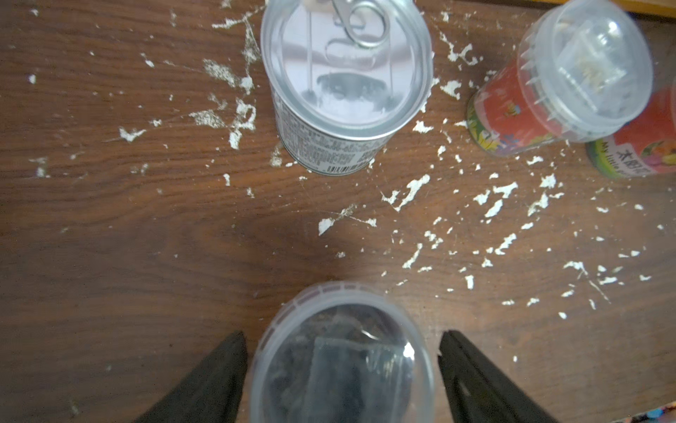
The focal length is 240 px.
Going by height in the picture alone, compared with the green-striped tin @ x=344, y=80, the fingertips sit lower.
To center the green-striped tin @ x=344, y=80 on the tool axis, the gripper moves 1 millimetre right and 88 millimetres up.
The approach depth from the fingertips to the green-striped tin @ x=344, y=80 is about 52 millimetres.
